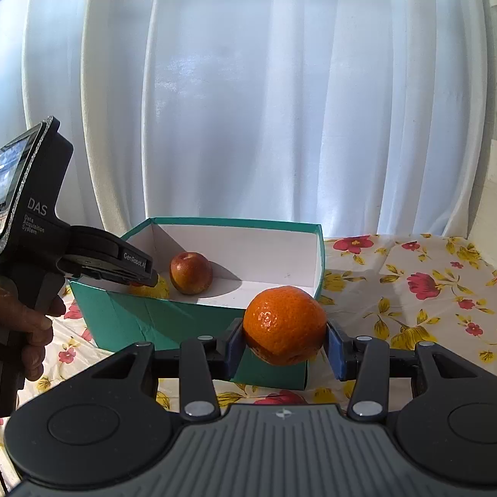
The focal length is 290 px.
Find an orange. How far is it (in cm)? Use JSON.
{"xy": [284, 323], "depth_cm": 11.9}
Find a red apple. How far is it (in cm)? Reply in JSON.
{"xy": [191, 273], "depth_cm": 41.4}
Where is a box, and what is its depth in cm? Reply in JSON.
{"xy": [252, 256], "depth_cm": 45.0}
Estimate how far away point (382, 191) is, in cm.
55.1
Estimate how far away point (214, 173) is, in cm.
52.9
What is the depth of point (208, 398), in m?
0.06
